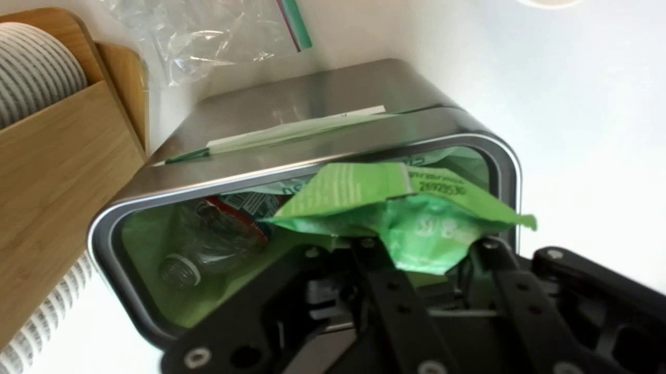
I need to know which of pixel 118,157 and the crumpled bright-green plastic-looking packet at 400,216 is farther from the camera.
pixel 118,157
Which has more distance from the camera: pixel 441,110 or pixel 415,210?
pixel 441,110
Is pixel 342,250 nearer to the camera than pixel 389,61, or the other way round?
pixel 342,250
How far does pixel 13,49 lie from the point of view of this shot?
27.4 cm
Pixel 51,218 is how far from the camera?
24.7 cm
